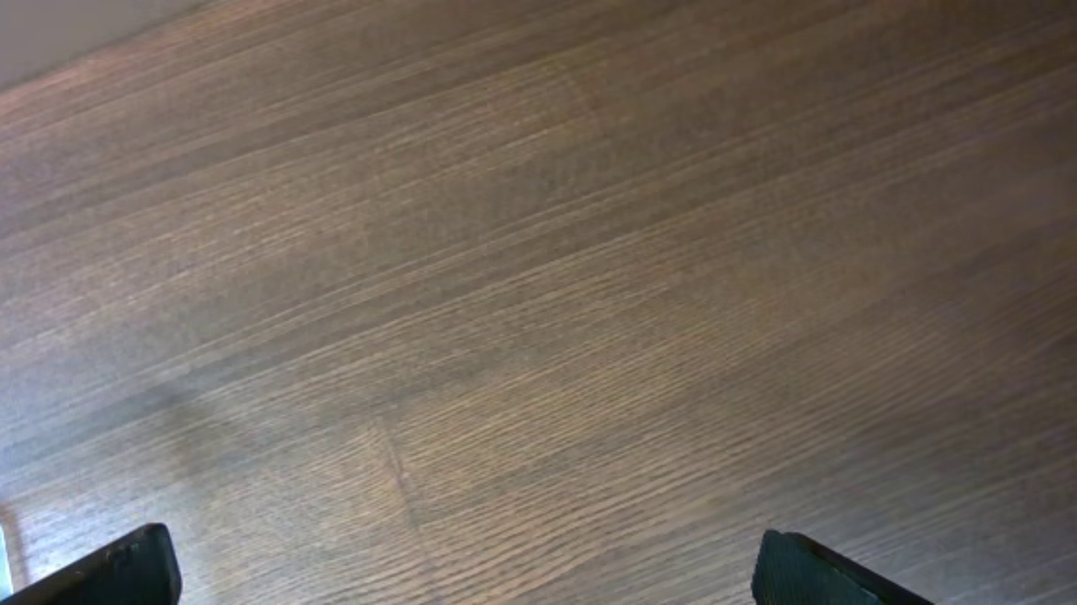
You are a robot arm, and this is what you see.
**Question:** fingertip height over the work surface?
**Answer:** 19.5 centimeters

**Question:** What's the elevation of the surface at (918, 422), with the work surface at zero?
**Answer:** 0.0 centimeters

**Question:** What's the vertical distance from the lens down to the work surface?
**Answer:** 29.6 centimeters

